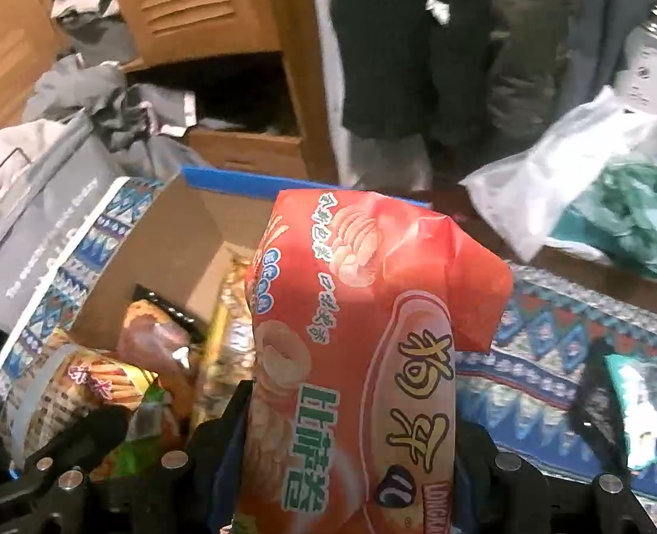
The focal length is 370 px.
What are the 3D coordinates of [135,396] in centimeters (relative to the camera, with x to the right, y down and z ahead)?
(-8.1, 5.2, 13.1)

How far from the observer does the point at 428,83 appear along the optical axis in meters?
0.444

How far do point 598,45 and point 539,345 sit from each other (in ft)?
1.164

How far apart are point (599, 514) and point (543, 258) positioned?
0.414 meters

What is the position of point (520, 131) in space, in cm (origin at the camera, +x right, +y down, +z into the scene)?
(23.4, -17.3, 38.8)

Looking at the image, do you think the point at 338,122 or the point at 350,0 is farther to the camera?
the point at 338,122

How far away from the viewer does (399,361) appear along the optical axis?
9.3 centimetres

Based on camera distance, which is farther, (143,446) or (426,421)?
(143,446)

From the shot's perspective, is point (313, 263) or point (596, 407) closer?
point (313, 263)

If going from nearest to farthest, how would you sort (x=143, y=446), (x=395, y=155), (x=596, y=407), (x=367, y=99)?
(x=143, y=446), (x=596, y=407), (x=367, y=99), (x=395, y=155)

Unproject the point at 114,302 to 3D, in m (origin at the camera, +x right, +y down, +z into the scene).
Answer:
(-0.179, 0.026, 0.268)

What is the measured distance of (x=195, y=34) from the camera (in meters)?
0.577

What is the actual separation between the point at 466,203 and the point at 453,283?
0.620 meters

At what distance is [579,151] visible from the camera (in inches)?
13.59

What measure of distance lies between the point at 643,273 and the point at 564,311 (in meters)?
0.215

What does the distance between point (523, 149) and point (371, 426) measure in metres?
0.438

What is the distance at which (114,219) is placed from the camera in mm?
455

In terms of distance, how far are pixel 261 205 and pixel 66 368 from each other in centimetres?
21.6

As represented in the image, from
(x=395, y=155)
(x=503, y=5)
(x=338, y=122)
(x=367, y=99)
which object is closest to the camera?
(x=503, y=5)

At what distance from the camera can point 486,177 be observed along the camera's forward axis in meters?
0.447

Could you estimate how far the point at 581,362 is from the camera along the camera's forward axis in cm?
25.0

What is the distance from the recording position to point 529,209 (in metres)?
0.382

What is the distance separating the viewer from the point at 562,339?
261 mm
